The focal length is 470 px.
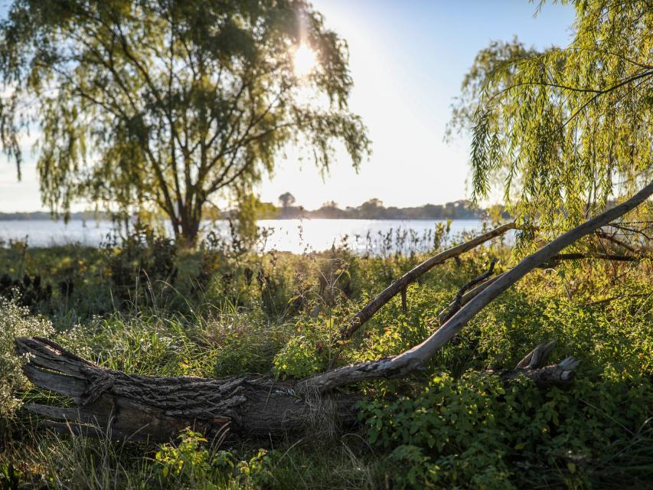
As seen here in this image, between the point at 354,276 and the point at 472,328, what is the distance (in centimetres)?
377

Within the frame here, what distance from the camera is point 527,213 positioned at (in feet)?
13.0

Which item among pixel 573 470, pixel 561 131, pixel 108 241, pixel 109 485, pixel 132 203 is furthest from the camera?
pixel 132 203

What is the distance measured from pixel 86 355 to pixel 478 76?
11.7 metres

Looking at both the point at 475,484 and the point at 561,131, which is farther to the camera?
the point at 561,131

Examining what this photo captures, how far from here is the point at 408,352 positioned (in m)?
3.01

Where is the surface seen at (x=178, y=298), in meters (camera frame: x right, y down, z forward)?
(-2.19, 0.79, 6.87)

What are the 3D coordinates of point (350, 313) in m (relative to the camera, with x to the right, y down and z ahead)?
(0.24, 0.68, 4.62)

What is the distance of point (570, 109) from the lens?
3.88 m

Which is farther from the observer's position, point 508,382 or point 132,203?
point 132,203

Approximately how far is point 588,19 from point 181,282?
21.0ft

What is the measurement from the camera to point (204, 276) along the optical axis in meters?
7.02

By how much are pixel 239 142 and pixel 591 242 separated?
11076 millimetres

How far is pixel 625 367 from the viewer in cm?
291

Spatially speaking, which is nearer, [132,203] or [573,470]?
[573,470]

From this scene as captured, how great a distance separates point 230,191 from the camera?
14454 mm

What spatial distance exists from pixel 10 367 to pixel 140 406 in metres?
1.42

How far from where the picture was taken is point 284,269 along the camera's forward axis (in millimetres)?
8418

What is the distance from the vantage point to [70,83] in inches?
490

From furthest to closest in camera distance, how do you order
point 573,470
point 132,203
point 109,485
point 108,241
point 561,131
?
point 132,203
point 108,241
point 561,131
point 109,485
point 573,470

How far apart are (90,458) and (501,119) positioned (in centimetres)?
404

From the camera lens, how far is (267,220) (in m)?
14.7

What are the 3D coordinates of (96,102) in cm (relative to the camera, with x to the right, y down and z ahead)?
(-635, -393, 1270)
